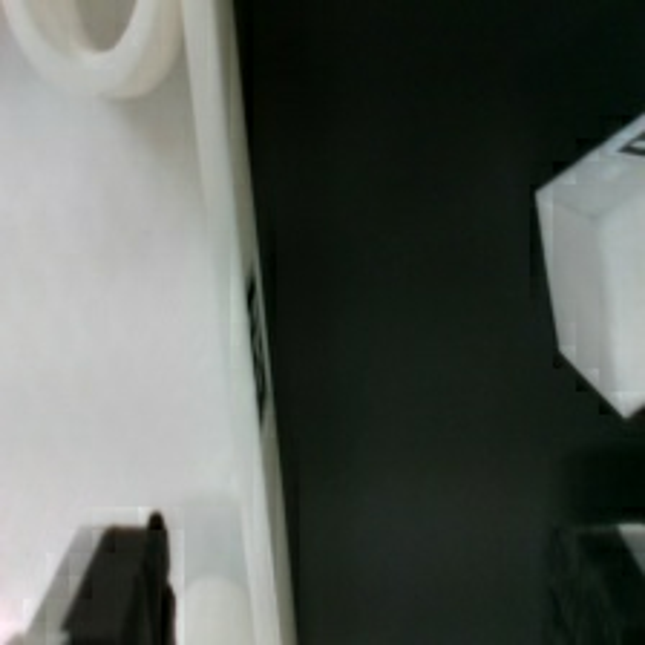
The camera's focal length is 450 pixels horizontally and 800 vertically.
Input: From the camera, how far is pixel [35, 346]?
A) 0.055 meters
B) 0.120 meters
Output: B)
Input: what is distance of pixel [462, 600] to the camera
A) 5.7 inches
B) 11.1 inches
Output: A)
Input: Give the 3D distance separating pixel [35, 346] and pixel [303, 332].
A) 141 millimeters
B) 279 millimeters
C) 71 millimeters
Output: C)
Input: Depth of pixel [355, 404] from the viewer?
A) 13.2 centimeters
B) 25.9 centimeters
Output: A)
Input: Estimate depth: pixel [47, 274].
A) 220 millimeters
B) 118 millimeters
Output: B)
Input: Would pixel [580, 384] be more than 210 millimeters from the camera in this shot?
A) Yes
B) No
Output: B)
